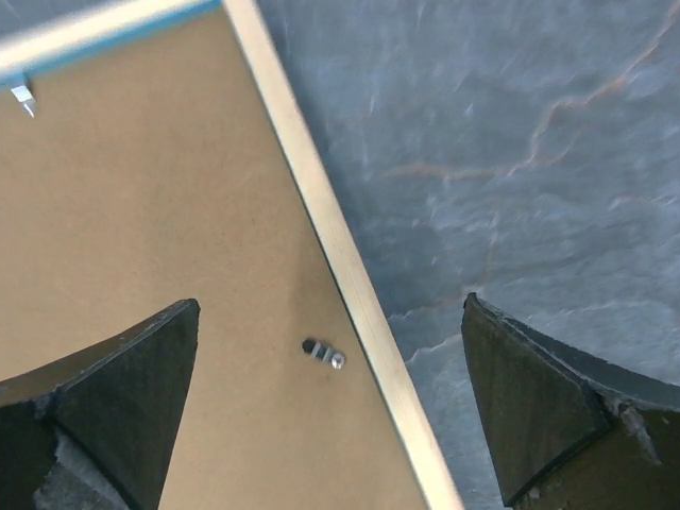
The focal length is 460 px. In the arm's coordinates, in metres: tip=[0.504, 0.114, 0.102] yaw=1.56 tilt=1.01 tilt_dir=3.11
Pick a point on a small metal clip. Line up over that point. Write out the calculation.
Small metal clip: pixel (322, 351)
Going straight down, the gripper lands at: (325, 310)
Error right in the picture ≈ -0.001 m
Error up in the picture ≈ -0.020 m
Picture right, in the arm's axes = (cos(yaw), sin(yaw)) = (cos(1.56), sin(1.56)) = (0.011, 1.000)
Picture up, in the arm's axes = (-sin(yaw), cos(yaw)) = (-1.000, 0.011)
Move = error right × picture right + error up × picture up = -0.001 × (0.011, 1.000) + (-0.020) × (-1.000, 0.011) = (0.020, -0.001) m
Target = tip + move = (0.504, 0.114) + (0.020, -0.001) = (0.524, 0.113) m
Distance to move = √(0.020² + (-0.001)²) = 0.02002 m
Lined up already (within 0.02 m)? 0.02002 ≥ 0.02, so no
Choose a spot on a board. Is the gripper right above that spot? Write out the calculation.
Board: pixel (106, 207)
Going straight down, the gripper lands at: (325, 310)
Error right in the picture ≈ -0.114 m
Error up in the picture ≈ 0.053 m
Picture right, in the arm's axes = (cos(yaw), sin(yaw)) = (cos(1.56), sin(1.56)) = (0.011, 1.000)
Picture up, in the arm's axes = (-sin(yaw), cos(yaw)) = (-1.000, 0.011)
Move = error right × picture right + error up × picture up = -0.114 × (0.011, 1.000) + 0.053 × (-1.000, 0.011) = (-0.054, -0.113) m
Target = tip + move = (0.504, 0.114) + (-0.054, -0.113) = (0.450, 0.001) m
Distance to move = √((-0.054)² + (-0.113)²) = 0.125 m
Lined up (within 0.02 m)? 0.125 ≥ 0.02, so no
